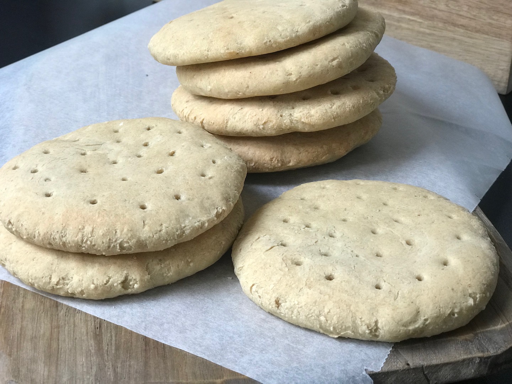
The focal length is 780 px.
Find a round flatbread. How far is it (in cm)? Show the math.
Location: (367, 260)
Edges: (234, 250), (496, 270)
Size in pixels = √((496 − 234)² + (270 − 250)²) = 263 px
Real size ≈ 12.0 cm
Depth = focal length × real size / size in pixels = 780 × 12.0 / 263 = 35.6 cm
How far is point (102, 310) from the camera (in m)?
0.358
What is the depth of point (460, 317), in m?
0.339
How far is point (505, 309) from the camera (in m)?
0.359
